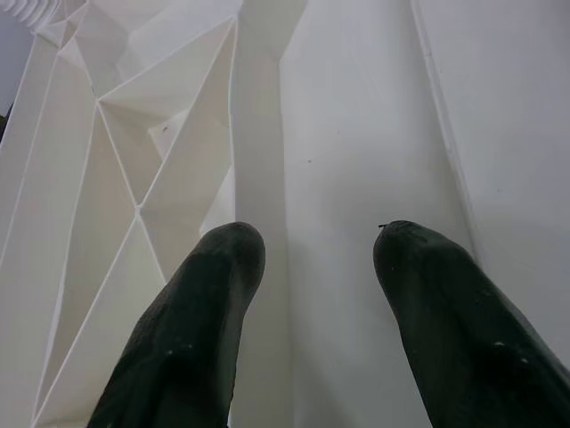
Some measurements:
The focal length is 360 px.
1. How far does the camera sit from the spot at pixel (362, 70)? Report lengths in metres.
0.156
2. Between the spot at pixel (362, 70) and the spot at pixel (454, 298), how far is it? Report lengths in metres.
0.120
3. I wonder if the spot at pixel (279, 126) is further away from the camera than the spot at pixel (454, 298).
Yes
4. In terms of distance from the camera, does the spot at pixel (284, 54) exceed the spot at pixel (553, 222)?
Yes
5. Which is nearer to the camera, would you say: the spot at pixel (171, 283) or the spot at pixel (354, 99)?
spot at pixel (171, 283)
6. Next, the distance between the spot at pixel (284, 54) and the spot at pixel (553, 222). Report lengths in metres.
0.147
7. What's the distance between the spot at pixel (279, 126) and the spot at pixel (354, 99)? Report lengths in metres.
0.039
